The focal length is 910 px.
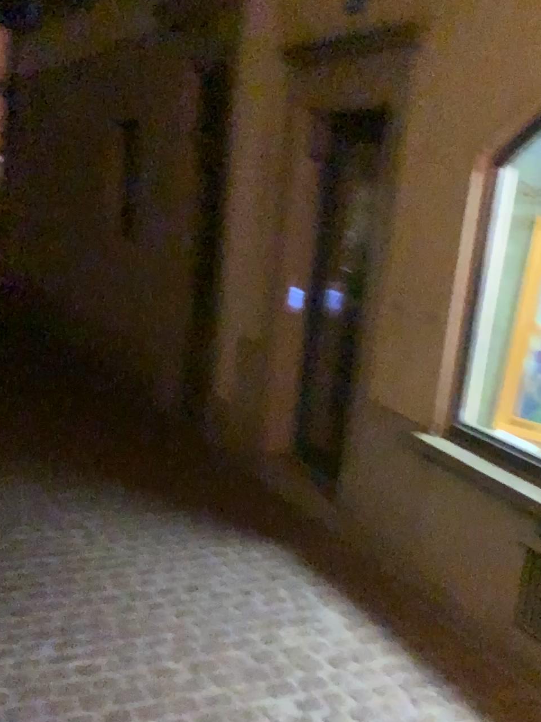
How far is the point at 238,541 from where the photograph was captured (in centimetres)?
437

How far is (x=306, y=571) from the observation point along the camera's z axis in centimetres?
402

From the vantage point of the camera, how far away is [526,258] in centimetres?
369

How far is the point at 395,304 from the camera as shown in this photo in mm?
4178

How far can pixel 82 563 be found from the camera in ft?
13.2

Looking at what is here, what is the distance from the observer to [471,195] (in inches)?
140

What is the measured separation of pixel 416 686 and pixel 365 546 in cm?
124

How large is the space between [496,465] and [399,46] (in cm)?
195

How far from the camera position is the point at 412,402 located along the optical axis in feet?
13.1

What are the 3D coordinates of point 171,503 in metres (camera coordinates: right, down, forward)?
(-0.54, 0.77, 4.90)

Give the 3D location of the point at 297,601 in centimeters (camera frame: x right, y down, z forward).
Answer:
(11, 99, 371)

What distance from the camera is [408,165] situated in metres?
4.05

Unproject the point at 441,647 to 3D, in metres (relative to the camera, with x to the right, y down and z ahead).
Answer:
(0.64, 1.07, 3.34)

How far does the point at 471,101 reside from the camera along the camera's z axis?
3.60 m
